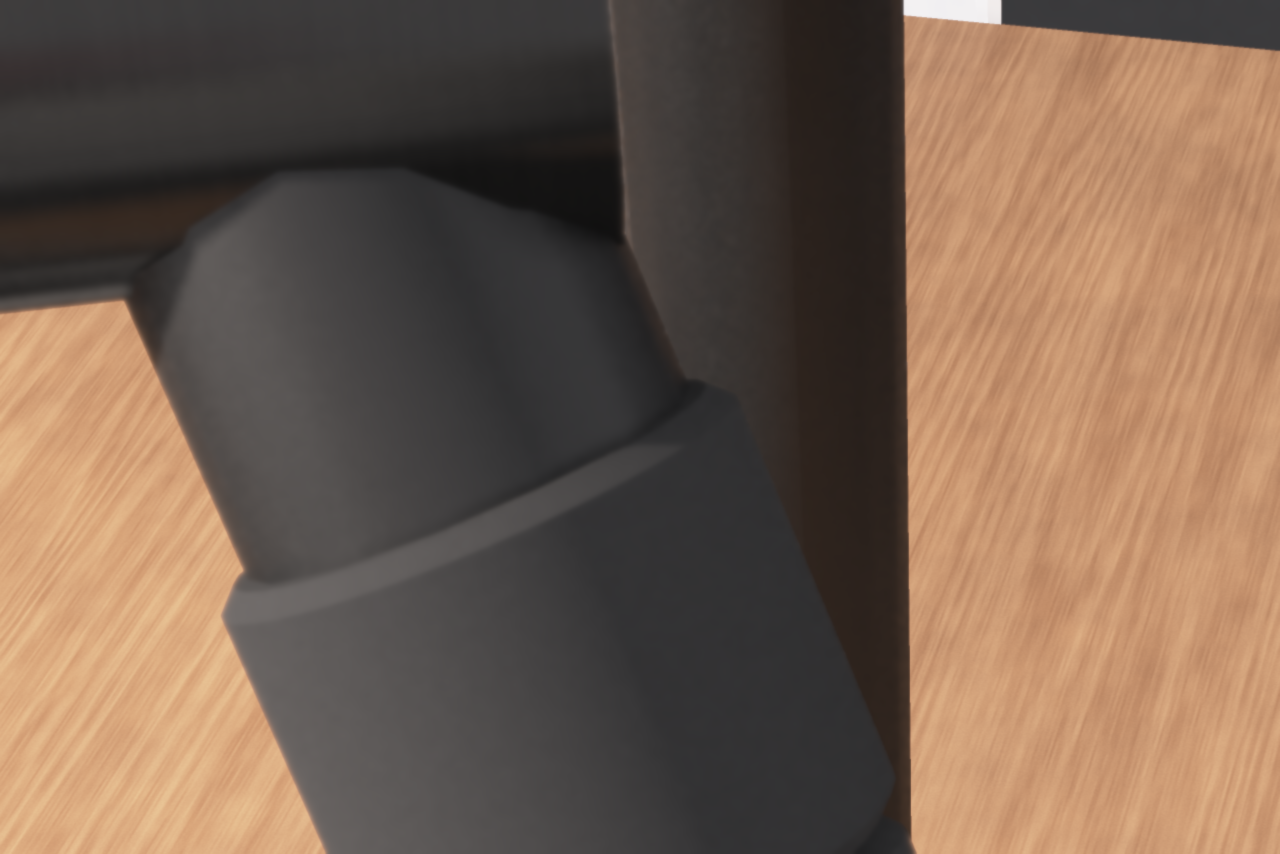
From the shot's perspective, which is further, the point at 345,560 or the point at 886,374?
the point at 886,374

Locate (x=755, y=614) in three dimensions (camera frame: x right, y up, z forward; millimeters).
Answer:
(14, -23, 428)

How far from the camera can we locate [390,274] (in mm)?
414

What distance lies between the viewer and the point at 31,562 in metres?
1.380

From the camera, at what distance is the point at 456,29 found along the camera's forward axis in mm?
403

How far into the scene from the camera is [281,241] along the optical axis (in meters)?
0.414

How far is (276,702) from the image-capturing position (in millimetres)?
434

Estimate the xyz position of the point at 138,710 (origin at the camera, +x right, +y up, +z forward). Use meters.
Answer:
(-0.184, -0.104, 1.304)

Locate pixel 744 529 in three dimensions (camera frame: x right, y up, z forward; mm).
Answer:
(13, -12, 430)

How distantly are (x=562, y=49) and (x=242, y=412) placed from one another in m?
0.059

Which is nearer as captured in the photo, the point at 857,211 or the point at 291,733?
the point at 291,733

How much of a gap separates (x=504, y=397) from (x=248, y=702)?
2.956 feet

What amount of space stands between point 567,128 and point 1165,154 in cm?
117.7

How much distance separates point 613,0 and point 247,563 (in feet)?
0.957

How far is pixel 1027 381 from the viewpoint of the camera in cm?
143.1

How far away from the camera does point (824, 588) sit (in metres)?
0.801

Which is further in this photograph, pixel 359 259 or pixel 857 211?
pixel 857 211

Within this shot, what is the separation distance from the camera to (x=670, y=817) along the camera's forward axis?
1.374 ft

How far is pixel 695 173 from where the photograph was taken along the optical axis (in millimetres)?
720

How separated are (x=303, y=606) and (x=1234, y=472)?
3.243 ft

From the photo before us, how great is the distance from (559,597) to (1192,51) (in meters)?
1.259
